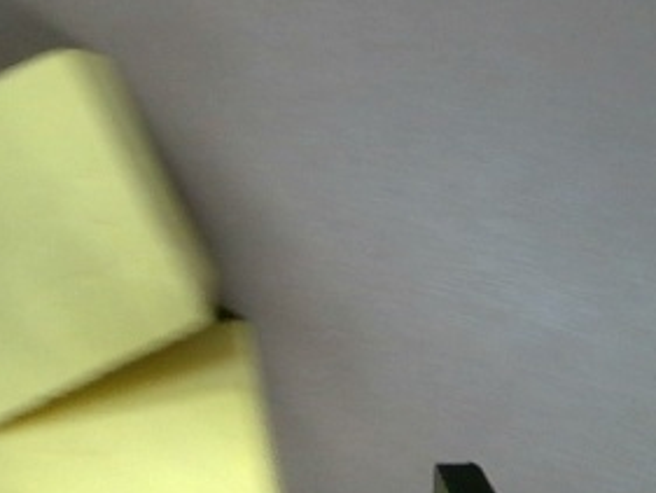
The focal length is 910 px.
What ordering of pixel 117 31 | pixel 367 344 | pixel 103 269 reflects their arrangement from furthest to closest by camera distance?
1. pixel 367 344
2. pixel 117 31
3. pixel 103 269

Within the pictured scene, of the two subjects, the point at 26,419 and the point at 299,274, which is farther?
the point at 299,274

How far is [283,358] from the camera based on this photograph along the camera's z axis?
245 mm

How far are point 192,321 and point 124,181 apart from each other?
0.031 m

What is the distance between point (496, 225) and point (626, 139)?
42mm

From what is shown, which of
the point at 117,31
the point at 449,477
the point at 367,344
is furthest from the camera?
the point at 367,344

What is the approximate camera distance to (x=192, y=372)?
189 millimetres

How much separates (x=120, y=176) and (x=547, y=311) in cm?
12.9

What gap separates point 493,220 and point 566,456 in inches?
2.66

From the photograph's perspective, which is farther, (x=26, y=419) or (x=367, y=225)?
(x=367, y=225)

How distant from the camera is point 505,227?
0.247 meters

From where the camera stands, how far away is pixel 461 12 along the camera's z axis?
236 mm

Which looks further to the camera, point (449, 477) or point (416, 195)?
point (416, 195)

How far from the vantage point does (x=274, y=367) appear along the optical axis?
24.5cm

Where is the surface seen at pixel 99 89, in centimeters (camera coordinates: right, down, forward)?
(-4.6, -3.2, 17.8)

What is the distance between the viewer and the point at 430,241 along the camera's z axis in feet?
0.803

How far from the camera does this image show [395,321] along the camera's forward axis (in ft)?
0.811

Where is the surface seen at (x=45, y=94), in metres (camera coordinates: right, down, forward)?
(-0.055, -0.030, 0.171)

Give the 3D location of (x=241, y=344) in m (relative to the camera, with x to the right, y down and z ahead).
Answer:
(-0.019, 0.021, 0.199)

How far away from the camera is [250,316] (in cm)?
24.2

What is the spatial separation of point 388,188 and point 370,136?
1.4cm

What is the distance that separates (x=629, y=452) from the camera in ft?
0.855

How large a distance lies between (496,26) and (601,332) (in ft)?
0.284
